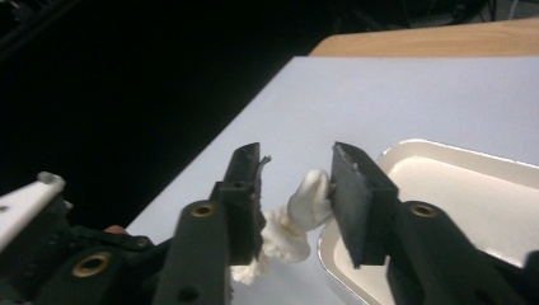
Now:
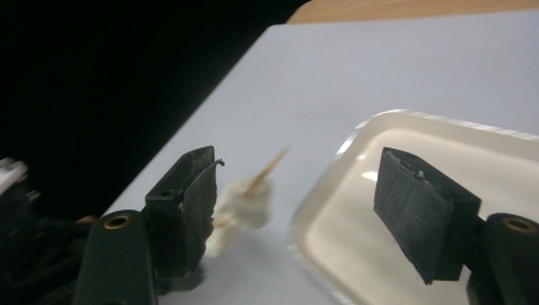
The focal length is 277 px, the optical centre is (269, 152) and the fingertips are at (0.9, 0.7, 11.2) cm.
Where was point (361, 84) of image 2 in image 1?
[384, 114]
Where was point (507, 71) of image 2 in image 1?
[518, 110]
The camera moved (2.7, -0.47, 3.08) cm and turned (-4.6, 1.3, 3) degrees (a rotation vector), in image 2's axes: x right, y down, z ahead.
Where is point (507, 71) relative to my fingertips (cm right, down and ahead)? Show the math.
In image 1: (518, 110)
Lens distortion: small
Without the rotation = (518, 110) rotated by (4.6, -1.3, -3) degrees = (508, 75)
Disparity in y = 75 - 71 = 4 px, too small to triangulate
Depth by eye ≈ 22.2 cm
Right of the camera ≈ 19.3 cm
Down from the camera ≈ -6.5 cm
From the fingertips = (right, down, depth) - fingertips = (19.3, -6.5, 22.2) - (0.9, 0.7, 11.2) = (18.4, -7.2, 11.0) cm
Between the fingers? no
